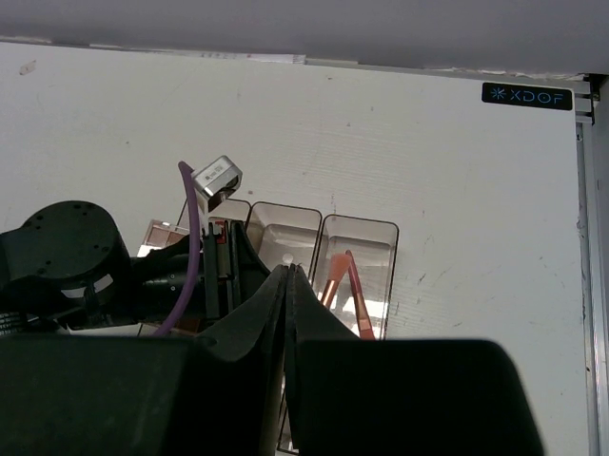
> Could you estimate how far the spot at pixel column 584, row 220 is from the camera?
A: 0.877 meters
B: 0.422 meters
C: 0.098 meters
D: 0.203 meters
B: 0.422 meters
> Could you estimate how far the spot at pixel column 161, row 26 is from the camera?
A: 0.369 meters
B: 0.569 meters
B: 0.569 meters
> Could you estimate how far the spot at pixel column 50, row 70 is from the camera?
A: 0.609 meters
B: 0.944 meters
A: 0.609 meters
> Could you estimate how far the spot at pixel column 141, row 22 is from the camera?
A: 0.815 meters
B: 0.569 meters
B: 0.569 meters
